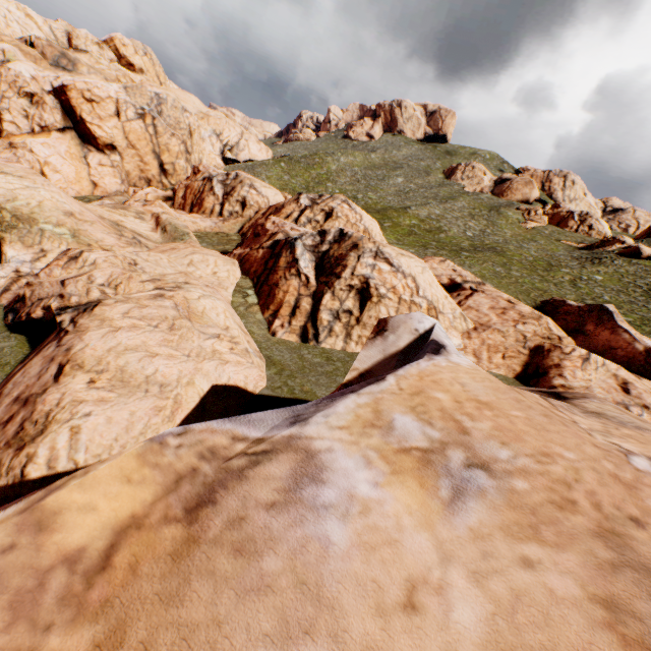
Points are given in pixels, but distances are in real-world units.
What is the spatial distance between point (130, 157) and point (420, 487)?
212 feet

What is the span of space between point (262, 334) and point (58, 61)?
6644 cm

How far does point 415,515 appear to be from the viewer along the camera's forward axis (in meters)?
3.00

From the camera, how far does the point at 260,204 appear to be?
1718 inches

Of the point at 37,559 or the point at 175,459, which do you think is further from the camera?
the point at 175,459

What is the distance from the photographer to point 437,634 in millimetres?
2336

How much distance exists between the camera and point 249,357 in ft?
49.3

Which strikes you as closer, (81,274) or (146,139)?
(81,274)

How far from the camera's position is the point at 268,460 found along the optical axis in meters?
3.48

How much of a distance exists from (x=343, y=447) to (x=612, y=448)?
369cm

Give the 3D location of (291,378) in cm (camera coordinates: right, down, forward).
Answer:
(-160, 251, 1532)

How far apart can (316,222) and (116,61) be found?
65.4m

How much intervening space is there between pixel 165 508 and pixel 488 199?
3234 inches

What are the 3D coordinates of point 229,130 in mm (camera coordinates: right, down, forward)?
(-21263, -43088, 72000)

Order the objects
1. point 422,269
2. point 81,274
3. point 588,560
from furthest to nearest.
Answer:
point 422,269
point 81,274
point 588,560

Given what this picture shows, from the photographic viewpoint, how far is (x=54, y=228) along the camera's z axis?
20.1 meters

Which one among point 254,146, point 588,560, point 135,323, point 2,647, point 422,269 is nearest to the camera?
point 2,647

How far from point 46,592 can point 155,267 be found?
18.6 m

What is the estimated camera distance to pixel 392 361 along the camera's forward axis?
747 cm

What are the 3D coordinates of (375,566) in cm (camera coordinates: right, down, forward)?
(40, 193, 261)

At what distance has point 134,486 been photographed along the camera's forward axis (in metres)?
2.83

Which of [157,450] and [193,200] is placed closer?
[157,450]

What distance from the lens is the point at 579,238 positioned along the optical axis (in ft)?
189
